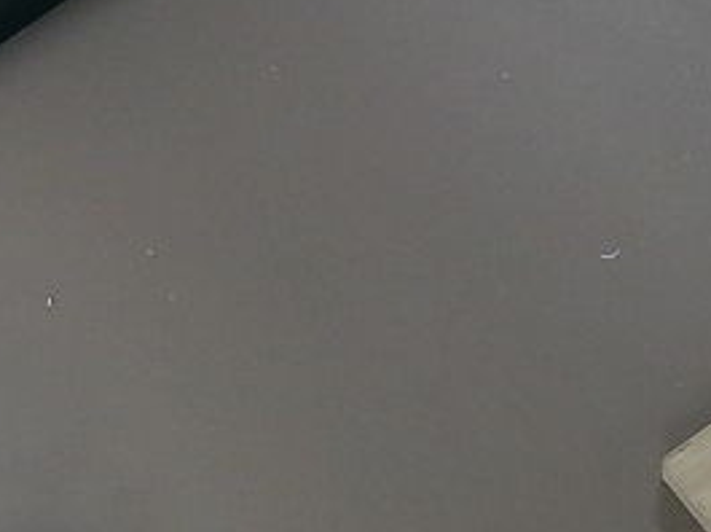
Input: Along the viewing direction, how far away is the surface at column 564, row 65?
A: 228 millimeters B: 797 millimeters C: 346 millimeters D: 525 millimeters
Output: D
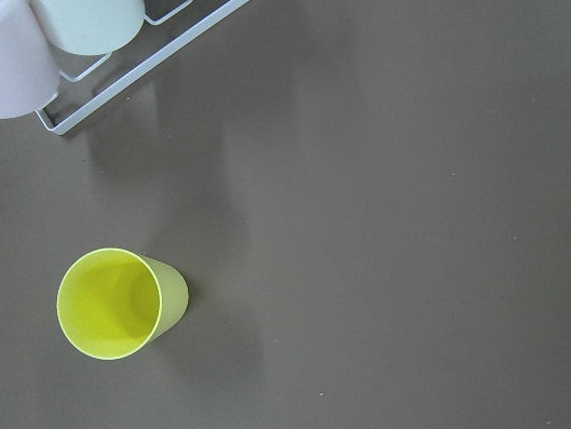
Input: Along the viewing direction, how far away is the surface at column 434, row 105?
A: 202 millimeters B: 410 millimeters C: 831 millimeters D: 1684 millimeters
Output: B
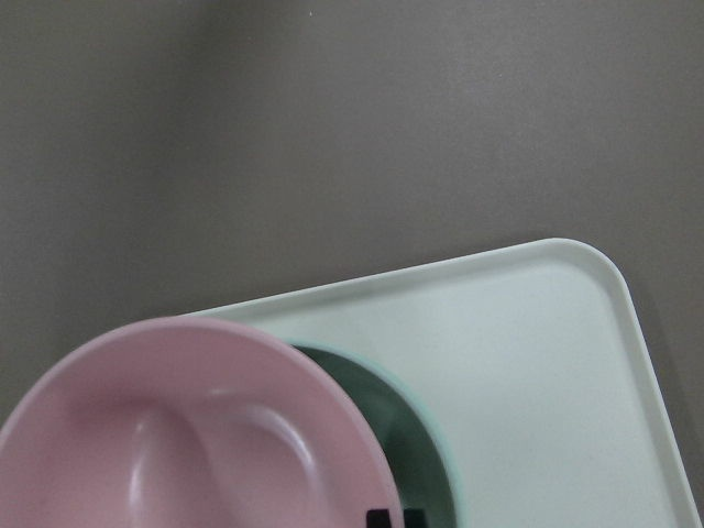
Input: Along the viewing direction, how far away is the surface at column 396, row 221?
A: 297 millimeters B: 172 millimeters
Output: A
